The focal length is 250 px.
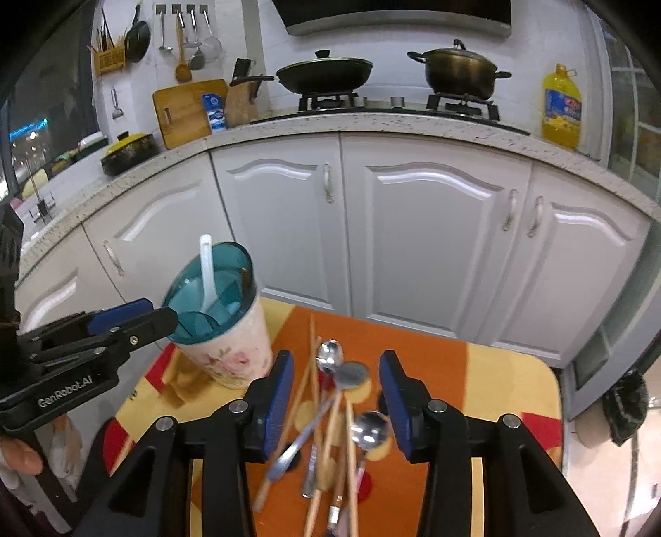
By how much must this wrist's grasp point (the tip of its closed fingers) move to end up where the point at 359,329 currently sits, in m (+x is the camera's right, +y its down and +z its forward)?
(0.036, 0.012, 0.223)

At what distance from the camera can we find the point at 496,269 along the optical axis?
56.2 centimetres

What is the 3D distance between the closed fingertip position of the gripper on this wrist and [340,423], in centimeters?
16.2

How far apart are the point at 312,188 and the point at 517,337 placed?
0.782 meters

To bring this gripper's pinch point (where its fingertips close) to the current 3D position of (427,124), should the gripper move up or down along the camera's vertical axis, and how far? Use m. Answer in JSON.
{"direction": "up", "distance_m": 0.373}

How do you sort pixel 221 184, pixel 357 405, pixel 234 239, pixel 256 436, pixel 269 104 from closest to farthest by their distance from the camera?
pixel 256 436 → pixel 357 405 → pixel 221 184 → pixel 234 239 → pixel 269 104

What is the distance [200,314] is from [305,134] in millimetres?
499

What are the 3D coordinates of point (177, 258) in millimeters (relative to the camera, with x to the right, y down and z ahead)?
(-477, -108, 677)

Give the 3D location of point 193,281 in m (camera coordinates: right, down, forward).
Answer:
(-0.171, -0.015, 0.281)

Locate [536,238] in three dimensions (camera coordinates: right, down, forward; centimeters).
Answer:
(48.9, -13.2, 45.7)

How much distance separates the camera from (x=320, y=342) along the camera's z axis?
0.340 metres

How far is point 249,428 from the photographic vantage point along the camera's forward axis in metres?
0.070

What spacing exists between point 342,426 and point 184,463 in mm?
222

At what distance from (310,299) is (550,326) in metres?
0.859

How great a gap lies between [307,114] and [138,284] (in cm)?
65.0

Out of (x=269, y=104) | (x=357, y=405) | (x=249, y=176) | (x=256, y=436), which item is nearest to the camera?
(x=256, y=436)

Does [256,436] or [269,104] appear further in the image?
[269,104]

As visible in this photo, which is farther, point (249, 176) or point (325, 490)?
point (249, 176)

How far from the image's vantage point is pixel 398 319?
837 millimetres

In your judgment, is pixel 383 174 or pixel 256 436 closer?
pixel 256 436

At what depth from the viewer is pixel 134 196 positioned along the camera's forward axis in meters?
0.478

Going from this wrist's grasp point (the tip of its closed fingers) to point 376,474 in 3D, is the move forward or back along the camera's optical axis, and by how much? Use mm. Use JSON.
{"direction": "forward", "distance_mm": 78}

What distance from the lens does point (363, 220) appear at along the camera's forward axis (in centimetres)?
64.2

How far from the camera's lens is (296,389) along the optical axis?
0.956 feet

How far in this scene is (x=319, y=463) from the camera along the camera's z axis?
21.8cm

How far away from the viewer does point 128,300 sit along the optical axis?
0.533 m

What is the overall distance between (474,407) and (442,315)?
0.537 m
